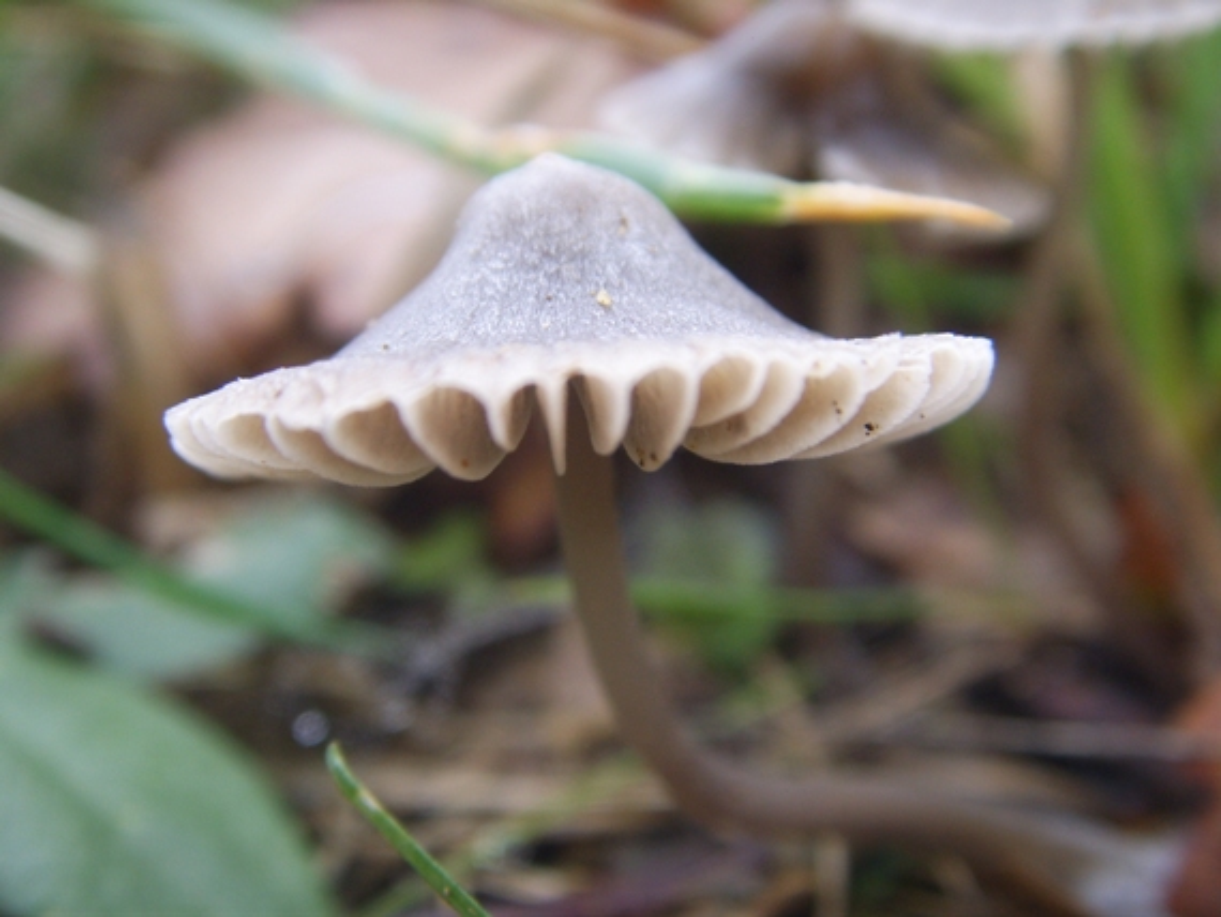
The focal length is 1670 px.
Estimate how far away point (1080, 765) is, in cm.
8.9
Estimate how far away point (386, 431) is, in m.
0.060
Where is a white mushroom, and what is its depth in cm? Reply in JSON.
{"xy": [643, 395], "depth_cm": 6.1}
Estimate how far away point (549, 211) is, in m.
0.065
